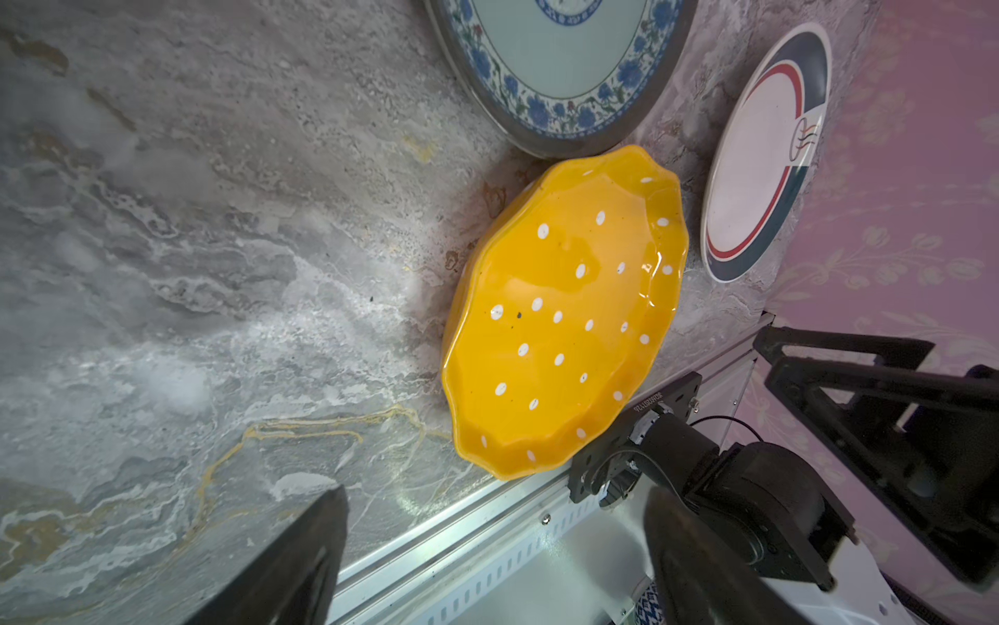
Tell me the horizontal and vertical moves to align the end effector with the white plate at (778, 115). (Unit: mm)
Answer:
right 243, then up 90
How far are the gripper fingertips from the scalloped yellow dotted plate at (563, 309)? (Unit: mm) Just the number.
Answer:
139
Estimate how much forward motion is left before the fingertips draw level with the white plate at (778, 115). (Unit: mm) Just the number.
Answer:
267
